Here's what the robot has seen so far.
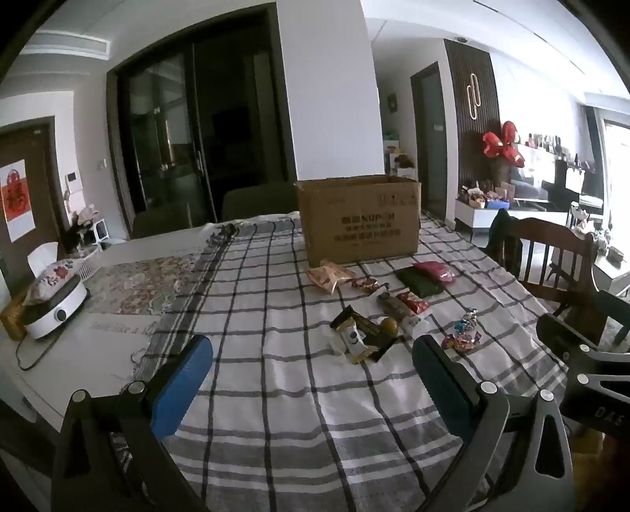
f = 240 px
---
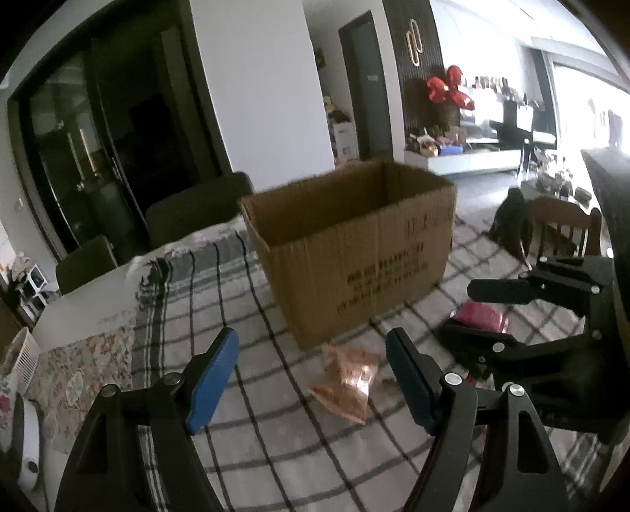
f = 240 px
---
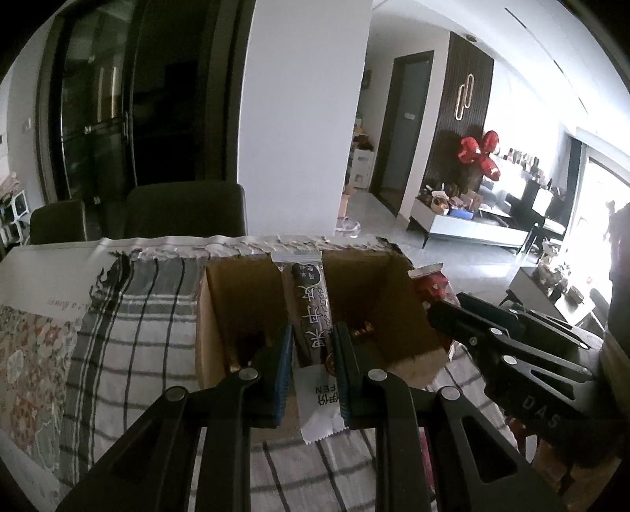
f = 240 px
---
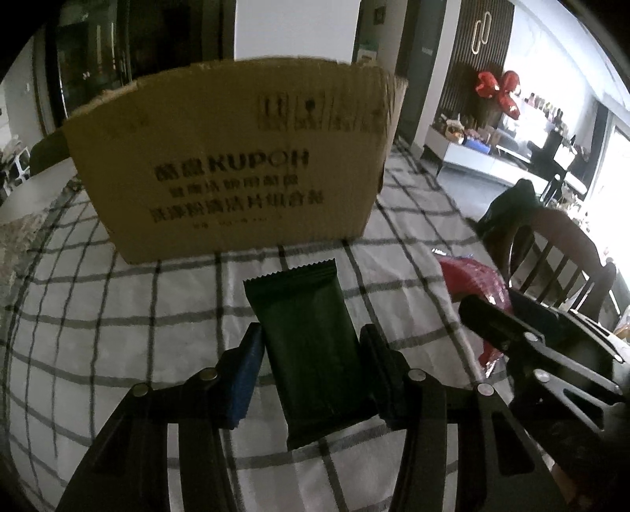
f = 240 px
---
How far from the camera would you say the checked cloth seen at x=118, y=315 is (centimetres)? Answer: 15.2 cm
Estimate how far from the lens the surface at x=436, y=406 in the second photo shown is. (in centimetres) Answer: 6.2 cm
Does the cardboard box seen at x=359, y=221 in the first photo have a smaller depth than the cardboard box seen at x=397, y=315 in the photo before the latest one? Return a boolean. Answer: false
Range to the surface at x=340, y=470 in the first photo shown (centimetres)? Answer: 14.5 cm
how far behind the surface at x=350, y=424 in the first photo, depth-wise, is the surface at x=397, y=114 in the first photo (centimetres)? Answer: 326.2 cm
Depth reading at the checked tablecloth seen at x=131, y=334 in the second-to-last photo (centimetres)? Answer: 29.3 cm
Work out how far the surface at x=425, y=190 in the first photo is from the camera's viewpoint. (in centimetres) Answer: 323.4 cm
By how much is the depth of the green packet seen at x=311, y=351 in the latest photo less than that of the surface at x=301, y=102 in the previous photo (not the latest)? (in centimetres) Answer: 88.3 cm
